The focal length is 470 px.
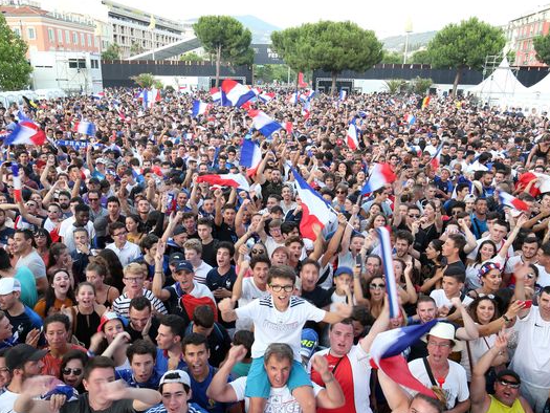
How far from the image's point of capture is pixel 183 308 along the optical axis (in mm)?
4365

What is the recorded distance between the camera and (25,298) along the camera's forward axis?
4364 mm

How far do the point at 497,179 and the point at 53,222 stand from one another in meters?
7.48

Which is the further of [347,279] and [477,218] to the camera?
[477,218]

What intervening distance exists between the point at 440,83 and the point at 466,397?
193ft

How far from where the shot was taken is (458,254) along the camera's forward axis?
5.42m

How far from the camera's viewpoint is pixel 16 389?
9.62 feet

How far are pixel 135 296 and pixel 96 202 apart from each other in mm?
3103

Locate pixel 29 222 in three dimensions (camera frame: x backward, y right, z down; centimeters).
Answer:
(-639, -337, 22)

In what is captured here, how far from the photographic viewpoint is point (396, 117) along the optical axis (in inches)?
886

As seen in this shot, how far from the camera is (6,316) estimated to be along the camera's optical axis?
3827mm

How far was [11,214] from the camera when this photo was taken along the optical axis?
6.58 metres

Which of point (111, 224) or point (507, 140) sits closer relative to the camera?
point (111, 224)

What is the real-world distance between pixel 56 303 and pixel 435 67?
56425mm

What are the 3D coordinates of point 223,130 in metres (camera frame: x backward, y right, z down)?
(-16.76, -1.83, -2.70)

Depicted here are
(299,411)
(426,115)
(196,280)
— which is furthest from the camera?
(426,115)

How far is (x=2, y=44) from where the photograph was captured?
32.1 metres

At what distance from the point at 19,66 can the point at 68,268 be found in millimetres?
34371

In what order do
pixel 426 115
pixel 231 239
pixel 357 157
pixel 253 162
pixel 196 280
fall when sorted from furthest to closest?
pixel 426 115, pixel 357 157, pixel 253 162, pixel 231 239, pixel 196 280

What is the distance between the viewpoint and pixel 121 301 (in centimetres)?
412

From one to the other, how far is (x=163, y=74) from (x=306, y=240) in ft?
196

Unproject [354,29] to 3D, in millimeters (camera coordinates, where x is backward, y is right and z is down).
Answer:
(-48130, 8041, -17867)
